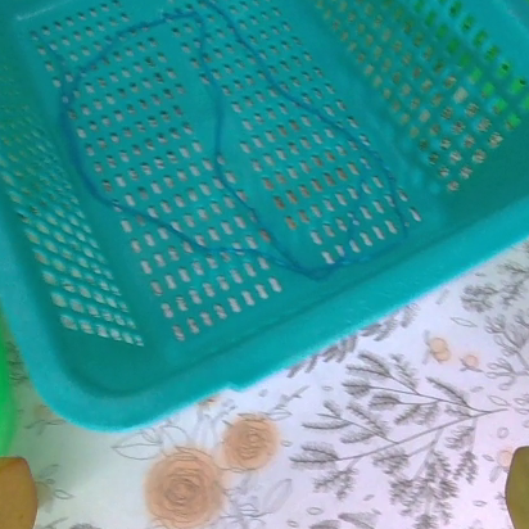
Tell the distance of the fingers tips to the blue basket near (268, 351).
roughly 87 mm
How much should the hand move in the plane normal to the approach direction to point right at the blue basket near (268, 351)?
right 1 mm / down 25 mm
